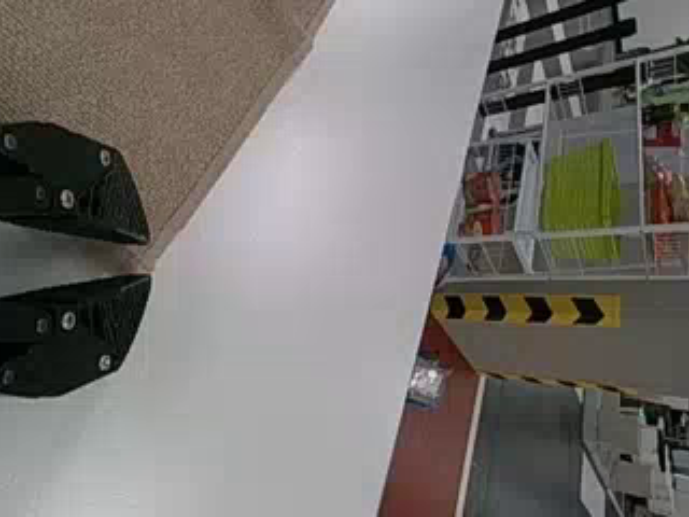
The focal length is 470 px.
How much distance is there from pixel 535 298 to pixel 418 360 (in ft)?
1.911

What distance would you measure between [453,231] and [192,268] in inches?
59.53

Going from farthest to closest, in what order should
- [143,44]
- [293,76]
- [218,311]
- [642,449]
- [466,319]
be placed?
[642,449] → [466,319] → [293,76] → [218,311] → [143,44]

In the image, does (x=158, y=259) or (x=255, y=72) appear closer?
(x=158, y=259)

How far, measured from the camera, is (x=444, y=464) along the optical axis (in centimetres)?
257.9

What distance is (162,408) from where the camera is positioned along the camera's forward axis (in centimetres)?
21.4

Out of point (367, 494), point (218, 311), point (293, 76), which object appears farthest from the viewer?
point (367, 494)

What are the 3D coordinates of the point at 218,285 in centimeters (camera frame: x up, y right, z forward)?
(-1.4, -6.7, 24.5)

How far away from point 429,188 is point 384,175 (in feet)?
0.287

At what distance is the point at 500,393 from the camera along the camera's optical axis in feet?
10.909

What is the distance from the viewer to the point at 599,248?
1.507 m

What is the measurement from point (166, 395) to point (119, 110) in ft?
0.437

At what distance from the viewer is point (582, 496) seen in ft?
17.620

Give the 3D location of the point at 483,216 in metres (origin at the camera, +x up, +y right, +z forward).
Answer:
(0.150, 0.489, 1.701)

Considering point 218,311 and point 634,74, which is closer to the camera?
point 218,311

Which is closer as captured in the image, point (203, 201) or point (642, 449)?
point (203, 201)

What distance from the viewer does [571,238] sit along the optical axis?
1.413 m

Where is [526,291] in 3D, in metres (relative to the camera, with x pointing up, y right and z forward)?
(-0.147, 0.798, 2.127)

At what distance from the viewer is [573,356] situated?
232.7cm

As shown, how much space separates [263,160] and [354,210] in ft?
0.323

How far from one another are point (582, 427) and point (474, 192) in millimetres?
5001

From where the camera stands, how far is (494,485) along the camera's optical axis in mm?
3119

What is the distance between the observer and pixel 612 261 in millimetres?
1521
